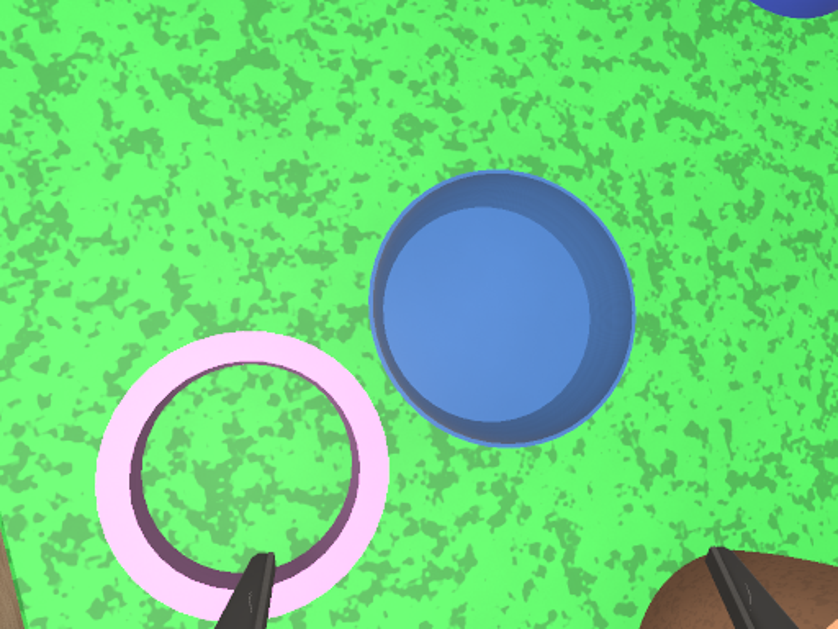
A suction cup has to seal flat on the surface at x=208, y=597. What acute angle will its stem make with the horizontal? 89°
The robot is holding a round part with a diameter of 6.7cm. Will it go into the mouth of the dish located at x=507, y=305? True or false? True
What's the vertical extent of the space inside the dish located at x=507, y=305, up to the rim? 2.2cm
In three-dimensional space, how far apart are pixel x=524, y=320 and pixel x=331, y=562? 12.1cm
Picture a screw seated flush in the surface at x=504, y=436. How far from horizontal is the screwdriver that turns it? 19°
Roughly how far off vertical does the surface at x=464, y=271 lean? 90°
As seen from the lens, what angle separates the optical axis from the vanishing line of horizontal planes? 76°
